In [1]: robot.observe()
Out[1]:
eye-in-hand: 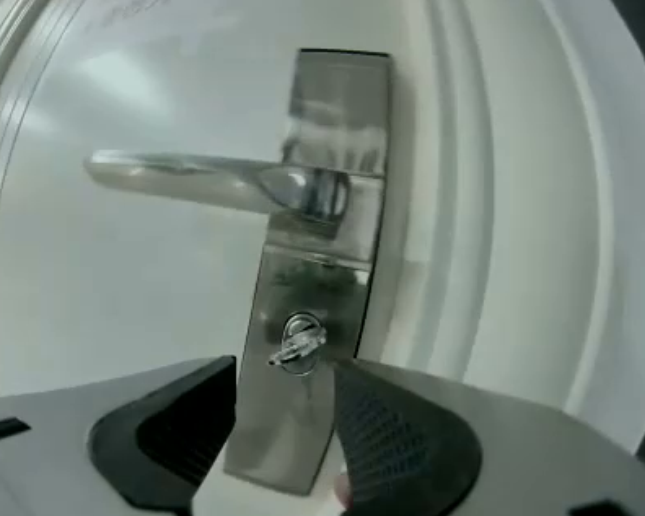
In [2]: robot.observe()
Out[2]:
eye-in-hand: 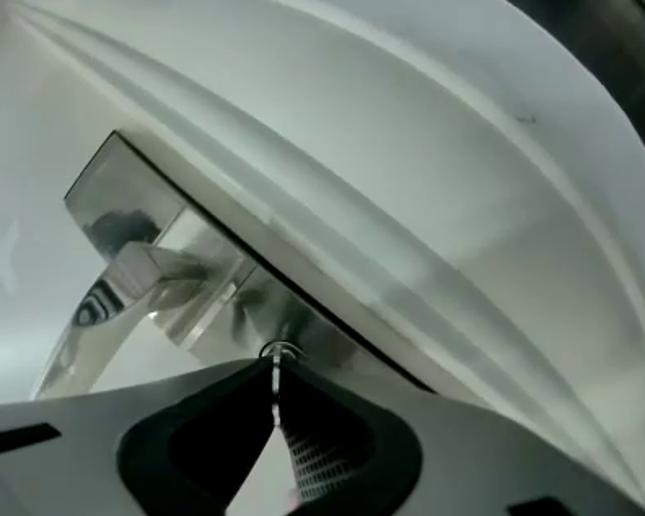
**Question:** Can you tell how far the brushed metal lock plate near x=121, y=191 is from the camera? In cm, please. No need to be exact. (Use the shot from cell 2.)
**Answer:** 12

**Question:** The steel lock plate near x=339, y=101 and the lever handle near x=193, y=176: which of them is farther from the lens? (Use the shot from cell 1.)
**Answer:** steel lock plate

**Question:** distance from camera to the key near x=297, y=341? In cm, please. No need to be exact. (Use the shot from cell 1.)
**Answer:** 14

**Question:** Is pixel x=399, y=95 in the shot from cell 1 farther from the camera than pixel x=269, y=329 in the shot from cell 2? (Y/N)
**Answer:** Y

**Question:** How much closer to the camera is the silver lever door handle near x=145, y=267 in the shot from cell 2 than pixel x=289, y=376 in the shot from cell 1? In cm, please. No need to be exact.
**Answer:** 7

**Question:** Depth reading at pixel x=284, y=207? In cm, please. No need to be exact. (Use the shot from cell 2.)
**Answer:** 11

